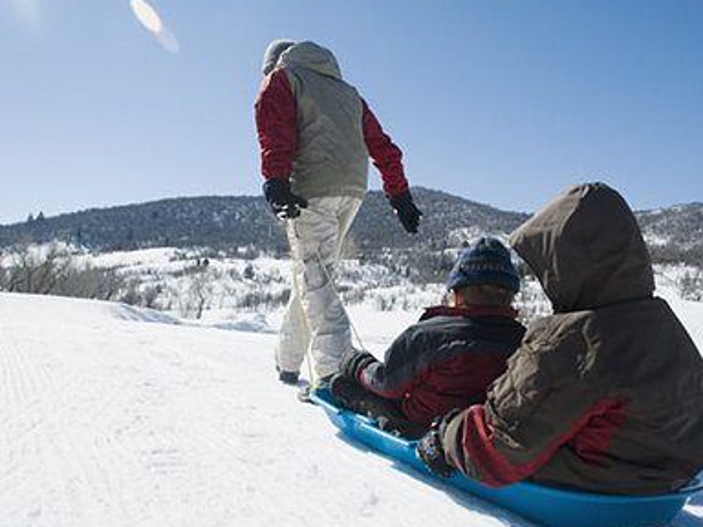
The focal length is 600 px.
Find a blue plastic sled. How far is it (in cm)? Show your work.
Location: (528, 494)
Edges: (312, 396), (663, 524)
Span in pixels = √((663 − 312)² + (524 − 396)²) = 374 px
True span ≈ 95.2 cm
Depth = focal length × true span / span in pixels = 600 × 95.2 / 374 = 152.7 cm
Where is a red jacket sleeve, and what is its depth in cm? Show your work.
Location: (277, 125)
Edges: (275, 72), (279, 176)
Span in pixels = √((279 − 275)² + (176 − 72)²) = 104 px
True span ≈ 50.2 cm
Depth = focal length × true span / span in pixels = 600 × 50.2 / 104 = 289.6 cm
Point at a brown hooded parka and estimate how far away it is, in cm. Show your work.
Location: (592, 366)
Edges: (584, 487), (599, 183)
Span in pixels = √((599 − 584)² + (487 − 183)²) = 304 px
True span ≈ 74.7 cm
Depth = focal length × true span / span in pixels = 600 × 74.7 / 304 = 147.4 cm
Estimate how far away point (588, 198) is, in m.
1.50
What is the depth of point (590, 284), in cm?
148.2
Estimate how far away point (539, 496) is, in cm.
152.0
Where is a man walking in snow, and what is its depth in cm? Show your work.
Location: (321, 191)
Edges: (317, 44), (324, 381)
Span in pixels = √((324 − 317)² + (381 − 44)²) = 337 px
True span ≈ 170.3 cm
Depth = focal length × true span / span in pixels = 600 × 170.3 / 337 = 303.2 cm
